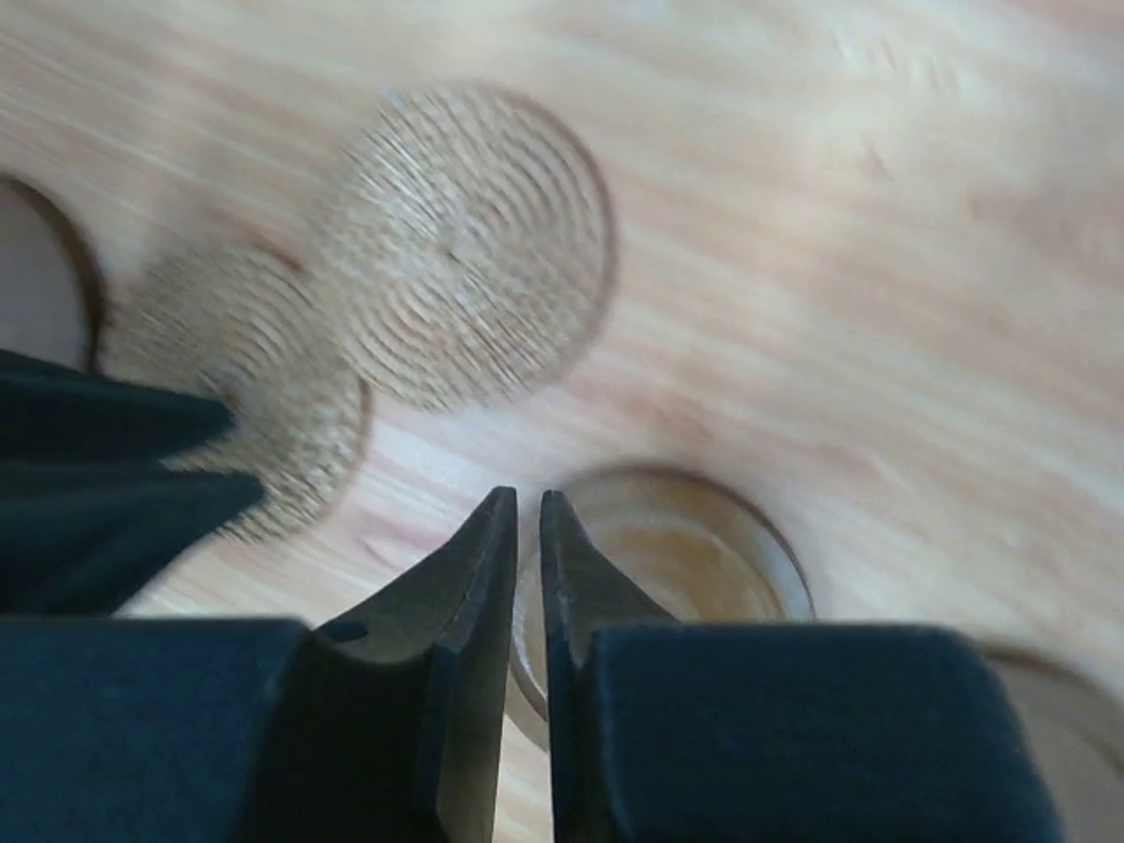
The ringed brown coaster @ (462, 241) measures 10.0cm across.
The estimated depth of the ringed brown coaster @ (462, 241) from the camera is 21.9cm.
